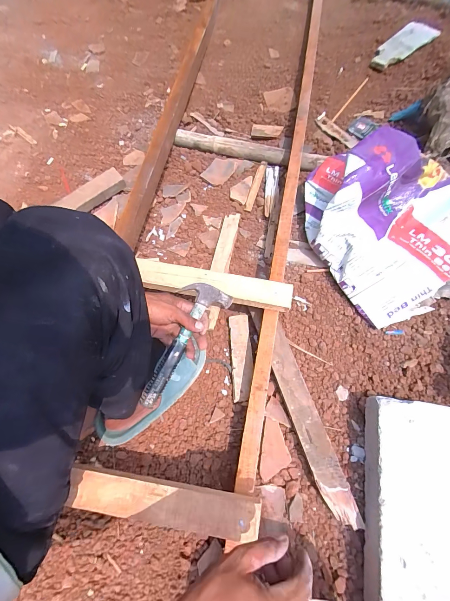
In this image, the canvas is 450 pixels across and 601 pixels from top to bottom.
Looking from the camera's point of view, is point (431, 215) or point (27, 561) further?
point (431, 215)

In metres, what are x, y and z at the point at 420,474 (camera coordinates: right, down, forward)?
(0.349, 0.311, 0.496)

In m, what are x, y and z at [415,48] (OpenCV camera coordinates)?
(0.681, -0.899, 0.990)

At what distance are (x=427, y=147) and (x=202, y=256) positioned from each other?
0.702 meters

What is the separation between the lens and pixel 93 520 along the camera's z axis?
558mm

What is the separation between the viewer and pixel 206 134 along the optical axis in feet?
3.101

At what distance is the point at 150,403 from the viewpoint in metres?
0.445

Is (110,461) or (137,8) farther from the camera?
(137,8)

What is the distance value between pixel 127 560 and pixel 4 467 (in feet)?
1.447

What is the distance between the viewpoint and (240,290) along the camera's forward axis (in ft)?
1.957

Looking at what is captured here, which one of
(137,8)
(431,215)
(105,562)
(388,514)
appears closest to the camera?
(388,514)

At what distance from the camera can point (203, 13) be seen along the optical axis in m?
1.148

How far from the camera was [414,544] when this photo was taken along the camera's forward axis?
0.453 metres

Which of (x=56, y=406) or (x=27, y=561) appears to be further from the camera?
(x=27, y=561)

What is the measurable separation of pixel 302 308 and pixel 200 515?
0.478m

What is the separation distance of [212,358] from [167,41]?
127.7 cm

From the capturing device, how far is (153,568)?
1.735 feet

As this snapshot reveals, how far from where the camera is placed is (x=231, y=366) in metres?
0.649

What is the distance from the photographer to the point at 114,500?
1.509ft

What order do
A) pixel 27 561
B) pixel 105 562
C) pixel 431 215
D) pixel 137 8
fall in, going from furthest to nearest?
pixel 137 8 → pixel 431 215 → pixel 105 562 → pixel 27 561

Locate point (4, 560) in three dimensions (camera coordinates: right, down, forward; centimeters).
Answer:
(-22.3, 26.3, 28.5)

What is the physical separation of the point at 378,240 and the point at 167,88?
0.959 m

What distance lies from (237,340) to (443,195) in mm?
650
